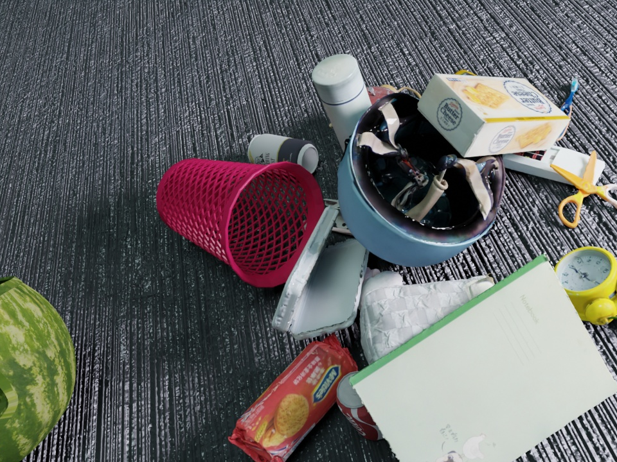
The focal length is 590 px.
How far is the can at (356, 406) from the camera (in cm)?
68.5
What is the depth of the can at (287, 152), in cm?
102.5
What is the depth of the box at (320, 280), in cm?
80.6
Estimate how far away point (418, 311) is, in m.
0.642
